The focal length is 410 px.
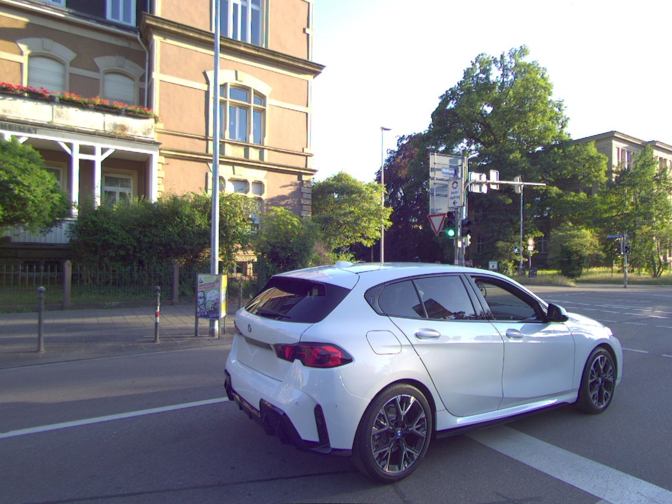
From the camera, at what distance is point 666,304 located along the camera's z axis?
14.6 m

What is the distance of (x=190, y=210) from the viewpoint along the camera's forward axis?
1376 cm

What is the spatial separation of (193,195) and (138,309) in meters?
4.77

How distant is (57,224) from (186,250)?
15.1 feet

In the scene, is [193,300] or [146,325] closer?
[193,300]

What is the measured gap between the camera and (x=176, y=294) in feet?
44.2

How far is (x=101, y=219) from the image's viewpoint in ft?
40.9

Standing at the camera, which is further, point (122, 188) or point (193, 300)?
point (122, 188)

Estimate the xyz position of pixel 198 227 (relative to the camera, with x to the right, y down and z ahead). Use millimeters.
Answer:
(-4667, -787, 13960)

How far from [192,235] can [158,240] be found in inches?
43.7

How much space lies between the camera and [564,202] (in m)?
44.7

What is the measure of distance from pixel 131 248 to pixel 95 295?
2725 millimetres

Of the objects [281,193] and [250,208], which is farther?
[281,193]

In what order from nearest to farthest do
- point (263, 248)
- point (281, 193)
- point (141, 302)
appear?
1. point (141, 302)
2. point (263, 248)
3. point (281, 193)

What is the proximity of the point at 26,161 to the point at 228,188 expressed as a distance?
26.8ft

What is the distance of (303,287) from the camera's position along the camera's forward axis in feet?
9.18

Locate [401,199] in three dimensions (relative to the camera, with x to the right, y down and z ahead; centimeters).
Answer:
(1022, -793, 6479)

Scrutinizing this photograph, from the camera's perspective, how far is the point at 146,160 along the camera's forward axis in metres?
16.7

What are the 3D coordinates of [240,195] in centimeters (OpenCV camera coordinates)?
(-361, -206, 1558)

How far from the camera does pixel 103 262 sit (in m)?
13.1

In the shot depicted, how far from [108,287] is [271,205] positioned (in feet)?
21.4

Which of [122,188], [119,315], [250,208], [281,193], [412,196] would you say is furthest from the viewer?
[412,196]

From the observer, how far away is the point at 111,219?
41.3ft
